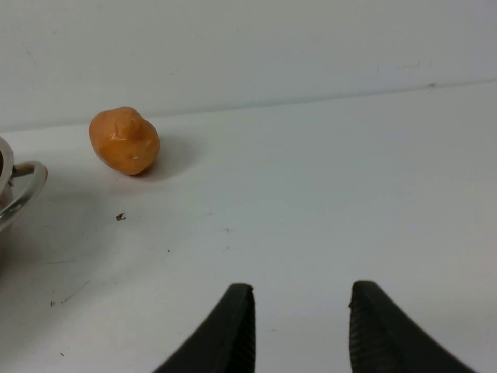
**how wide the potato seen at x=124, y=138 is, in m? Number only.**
0.062

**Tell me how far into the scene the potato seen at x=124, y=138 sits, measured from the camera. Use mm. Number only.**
389

